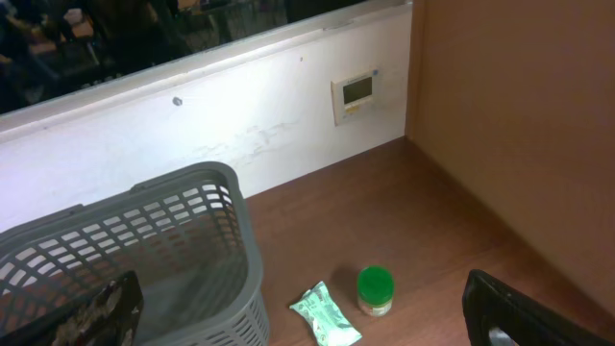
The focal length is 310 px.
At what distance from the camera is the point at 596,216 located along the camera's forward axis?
507 millimetres

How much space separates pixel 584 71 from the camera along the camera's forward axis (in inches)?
17.75

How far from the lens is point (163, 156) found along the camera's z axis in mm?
696

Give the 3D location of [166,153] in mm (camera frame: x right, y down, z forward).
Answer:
(-308, -42, 694)

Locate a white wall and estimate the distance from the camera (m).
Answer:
(241, 135), 0.738 m

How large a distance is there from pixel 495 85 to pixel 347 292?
1.652 feet

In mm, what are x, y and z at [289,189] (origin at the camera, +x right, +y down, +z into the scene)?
(-41, 49, 864)

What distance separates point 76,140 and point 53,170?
8.6cm

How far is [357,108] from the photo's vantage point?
0.811 m

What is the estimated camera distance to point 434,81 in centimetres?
75.7

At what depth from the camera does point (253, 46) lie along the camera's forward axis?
63.0 centimetres

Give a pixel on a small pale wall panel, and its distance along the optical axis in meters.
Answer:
(355, 91), 0.776 meters

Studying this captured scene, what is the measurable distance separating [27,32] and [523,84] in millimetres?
868

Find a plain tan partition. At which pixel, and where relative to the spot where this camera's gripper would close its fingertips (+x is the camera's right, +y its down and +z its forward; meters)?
(519, 115), offset (0.399, -0.139, 0.479)

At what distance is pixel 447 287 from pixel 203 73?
2.115 ft

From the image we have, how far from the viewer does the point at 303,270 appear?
68.4 cm

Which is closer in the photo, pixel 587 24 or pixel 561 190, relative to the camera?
pixel 587 24

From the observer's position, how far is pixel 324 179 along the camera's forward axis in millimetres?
873

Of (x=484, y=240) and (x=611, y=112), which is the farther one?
(x=484, y=240)

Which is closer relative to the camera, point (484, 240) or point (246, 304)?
point (246, 304)
